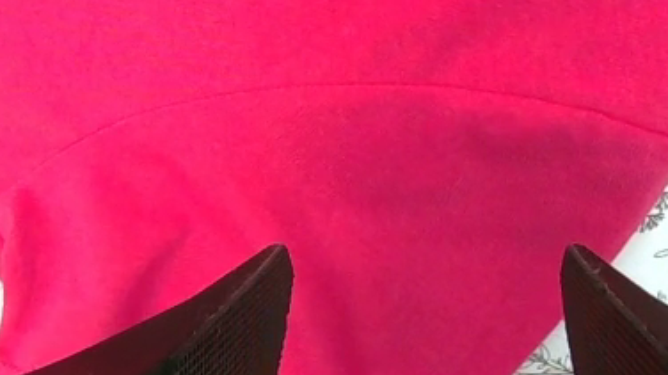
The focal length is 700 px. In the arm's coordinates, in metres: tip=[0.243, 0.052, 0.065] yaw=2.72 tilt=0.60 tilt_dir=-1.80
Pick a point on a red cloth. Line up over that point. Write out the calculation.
Red cloth: at (381, 4)
Going straight down, the gripper lands at: (451, 184)
Offset right in the image ≈ -0.019 m
Offset up in the image ≈ 0.050 m
Image right, in the arm's axes = (cos(yaw), sin(yaw)) = (cos(2.72), sin(2.72)) = (-0.912, 0.409)
Image up, in the arm's axes = (-sin(yaw), cos(yaw)) = (-0.409, -0.912)
Move = offset right × image right + offset up × image up = -0.019 × (-0.912, 0.409) + 0.050 × (-0.409, -0.912) = (-0.003, -0.053) m
Goal = tip + move = (0.243, 0.052) + (-0.003, -0.053) = (0.240, -0.001) m
Distance to move = √((-0.003)² + (-0.053)²) = 0.053 m
Already lined up (within 0.02 m)? 0.053 ≥ 0.02, so no
